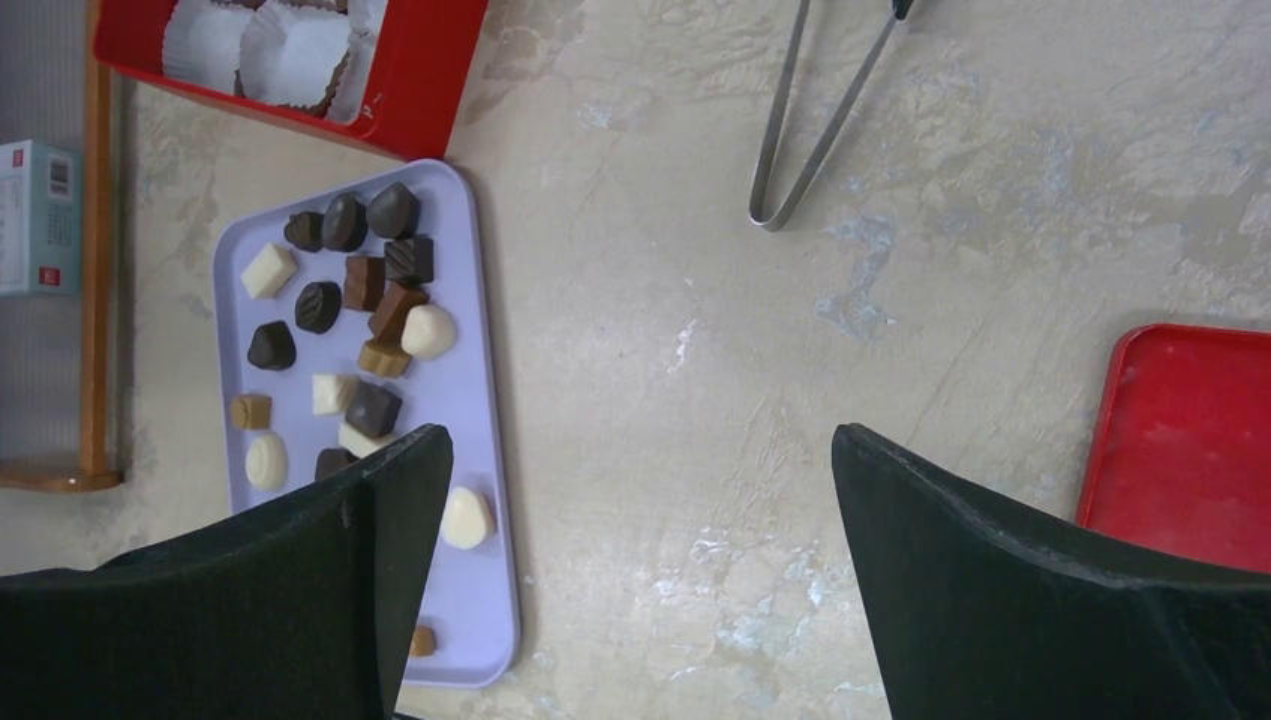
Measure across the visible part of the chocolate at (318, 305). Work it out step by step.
Physical size ~ 3.3 cm
Edge pixels: (318, 282), (318, 333)
Apparent size = 333 - 282 = 51 px
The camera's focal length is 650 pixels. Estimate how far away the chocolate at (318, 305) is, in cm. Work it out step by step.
Distance from the camera = focal length * physical size / apparent size = 650 * 3.3 / 51 = 42.1 cm
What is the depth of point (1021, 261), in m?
0.28
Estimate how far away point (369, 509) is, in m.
0.11
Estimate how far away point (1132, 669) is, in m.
0.06
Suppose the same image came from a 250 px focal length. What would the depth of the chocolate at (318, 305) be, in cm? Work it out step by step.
Distance from the camera = focal length * physical size / apparent size = 250 * 3.3 / 51 = 16.2 cm
